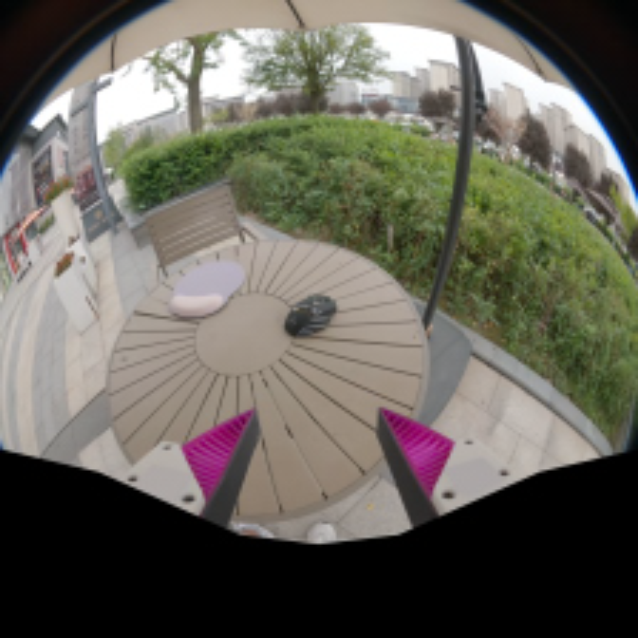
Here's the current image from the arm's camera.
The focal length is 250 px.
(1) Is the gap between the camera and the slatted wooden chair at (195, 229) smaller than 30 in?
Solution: no
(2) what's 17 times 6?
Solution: 102
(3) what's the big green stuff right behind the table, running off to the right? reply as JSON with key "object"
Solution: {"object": "hedge"}
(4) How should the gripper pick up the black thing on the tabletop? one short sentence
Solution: Close the jaws gently across its narrower sides and lift straight up.
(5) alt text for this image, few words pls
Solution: Gripper over a round outdoor patio table
